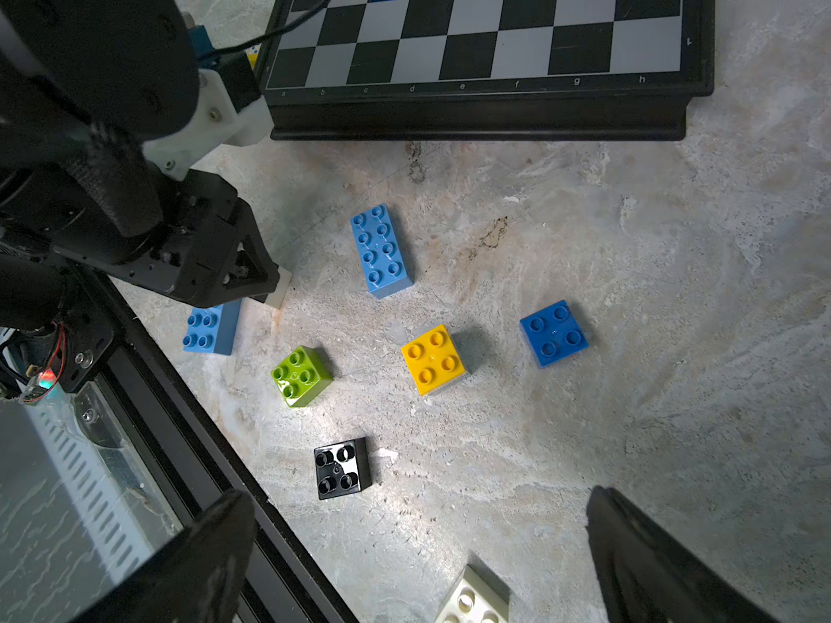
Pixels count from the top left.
Q1. How far is the lime-green brick displaced sideways from the gripper fingers? (in cm)
A1. 8.3 cm to the left.

Q2. How far back from the lens is the lime-green brick? (in cm)
A2. 25.5 cm.

